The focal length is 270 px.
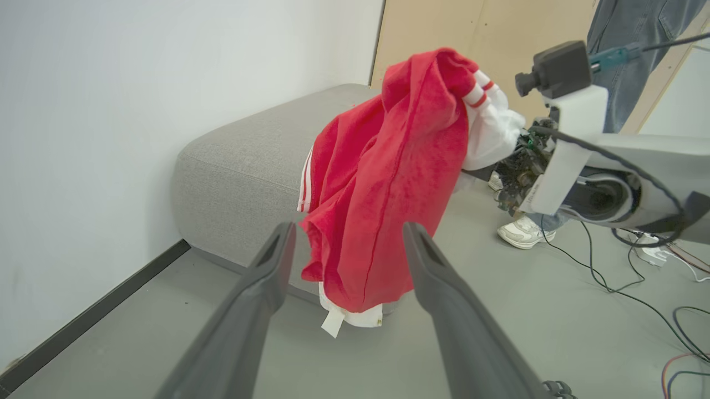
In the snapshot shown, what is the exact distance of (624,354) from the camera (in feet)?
2.146

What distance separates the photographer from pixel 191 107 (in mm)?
602

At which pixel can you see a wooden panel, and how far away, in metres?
(527, 33), 1.445 metres

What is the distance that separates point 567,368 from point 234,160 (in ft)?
2.866

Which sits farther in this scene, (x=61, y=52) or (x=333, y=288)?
(x=61, y=52)

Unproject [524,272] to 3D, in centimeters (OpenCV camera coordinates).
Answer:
(54.8, 25.5, 86.6)

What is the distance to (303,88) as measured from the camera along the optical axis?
101.7 centimetres

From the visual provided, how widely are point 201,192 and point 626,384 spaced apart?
3.420 feet

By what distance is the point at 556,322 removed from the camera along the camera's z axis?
0.720 metres

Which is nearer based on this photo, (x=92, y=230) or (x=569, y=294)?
(x=92, y=230)

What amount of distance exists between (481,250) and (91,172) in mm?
1036

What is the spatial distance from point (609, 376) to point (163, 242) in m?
1.120

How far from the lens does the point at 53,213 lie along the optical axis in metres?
0.417

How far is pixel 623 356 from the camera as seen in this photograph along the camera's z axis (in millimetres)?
651

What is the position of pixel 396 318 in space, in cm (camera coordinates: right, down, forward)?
(10.6, 30.9, 67.0)

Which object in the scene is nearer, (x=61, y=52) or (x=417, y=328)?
(x=61, y=52)

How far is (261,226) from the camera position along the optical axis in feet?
1.685

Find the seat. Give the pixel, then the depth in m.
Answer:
(249,155), 0.524 m

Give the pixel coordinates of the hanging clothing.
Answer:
[388,183]

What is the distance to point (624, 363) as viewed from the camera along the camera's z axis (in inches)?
25.00
